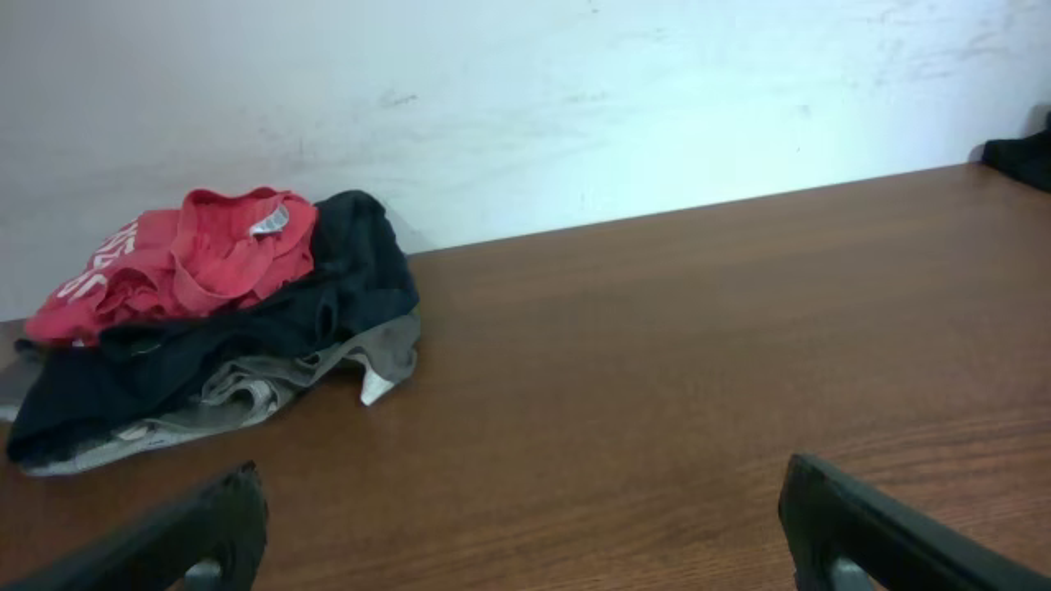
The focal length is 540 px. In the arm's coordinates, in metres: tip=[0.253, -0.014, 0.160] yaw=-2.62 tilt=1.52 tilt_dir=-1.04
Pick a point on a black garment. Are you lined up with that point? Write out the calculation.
Black garment: at (107, 386)
Going straight down, the gripper lands: below the image
Gap right in the image ≈ -0.310 m
Gap up in the image ≈ 0.225 m
Image right, in the arm's axes = (cos(yaw), sin(yaw)) = (cos(-2.62), sin(-2.62)) = (-0.867, -0.498)
Image up, in the arm's axes = (-sin(yaw), cos(yaw)) = (0.498, -0.867)
Move = gap right × image right + gap up × image up = -0.310 × (-0.867, -0.498) + 0.225 × (0.498, -0.867) = (0.381, -0.041) m
Target = tip + move = (0.253, -0.014) + (0.381, -0.041) = (0.634, -0.055) m
Distance to move = √(0.381² + (-0.041)²) = 0.383 m
Lined up (within 0.02 m)? 0.383 ≥ 0.02, so no
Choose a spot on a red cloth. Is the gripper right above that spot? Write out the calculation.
Red cloth: at (194, 260)
Going straight down, the gripper lands: below the image
Gap right in the image ≈ -0.266 m
Gap up in the image ≈ 0.302 m
Image right, in the arm's axes = (cos(yaw), sin(yaw)) = (cos(-2.62), sin(-2.62)) = (-0.867, -0.498)
Image up, in the arm's axes = (-sin(yaw), cos(yaw)) = (0.498, -0.867)
Move = gap right × image right + gap up × image up = -0.266 × (-0.867, -0.498) + 0.302 × (0.498, -0.867) = (0.381, -0.129) m
Target = tip + move = (0.253, -0.014) + (0.381, -0.129) = (0.634, -0.143) m
Distance to move = √(0.381² + (-0.129)²) = 0.402 m
Lined up (within 0.02 m)? 0.402 ≥ 0.02, so no
